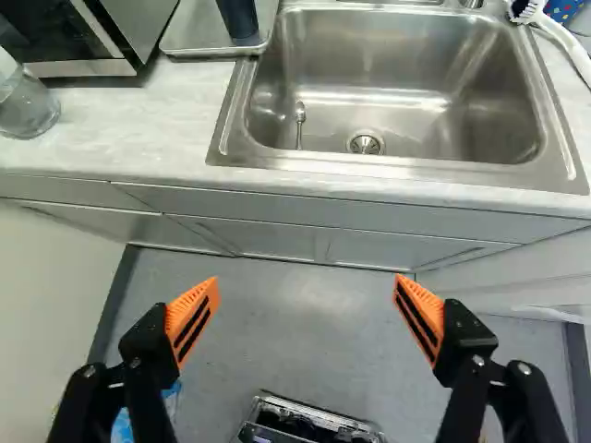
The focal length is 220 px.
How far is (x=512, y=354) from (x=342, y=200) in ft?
4.332

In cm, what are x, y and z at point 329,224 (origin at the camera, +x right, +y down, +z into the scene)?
(5.9, -1.4, 52.6)

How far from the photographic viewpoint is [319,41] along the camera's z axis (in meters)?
0.576

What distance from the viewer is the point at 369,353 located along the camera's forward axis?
1053 mm

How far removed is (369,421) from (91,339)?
133.6 centimetres

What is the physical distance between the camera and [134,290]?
3.818 feet

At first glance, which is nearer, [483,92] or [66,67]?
[66,67]

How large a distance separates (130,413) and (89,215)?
0.844 m

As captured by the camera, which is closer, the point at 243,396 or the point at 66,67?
the point at 66,67

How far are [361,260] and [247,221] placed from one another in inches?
23.47

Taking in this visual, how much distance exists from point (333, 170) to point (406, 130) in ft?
1.383

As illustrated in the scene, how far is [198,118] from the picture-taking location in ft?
1.386

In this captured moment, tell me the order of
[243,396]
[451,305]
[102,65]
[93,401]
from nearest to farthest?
[93,401] → [451,305] → [102,65] → [243,396]

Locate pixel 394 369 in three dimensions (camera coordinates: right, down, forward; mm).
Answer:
(421, 650, 1030)

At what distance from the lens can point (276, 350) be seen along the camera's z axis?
1.064m

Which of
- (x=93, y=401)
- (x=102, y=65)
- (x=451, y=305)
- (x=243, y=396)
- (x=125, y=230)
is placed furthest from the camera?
(x=243, y=396)

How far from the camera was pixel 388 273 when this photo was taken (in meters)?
1.166

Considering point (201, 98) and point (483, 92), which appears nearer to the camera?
point (201, 98)

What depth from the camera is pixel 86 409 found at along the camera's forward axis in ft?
0.276

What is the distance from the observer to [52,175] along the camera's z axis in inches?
16.60

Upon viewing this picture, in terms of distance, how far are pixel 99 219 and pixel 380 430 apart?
1.375 m

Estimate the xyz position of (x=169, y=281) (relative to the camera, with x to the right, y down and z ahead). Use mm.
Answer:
(-718, 268, 1173)

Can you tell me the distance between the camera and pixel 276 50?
1.739 ft
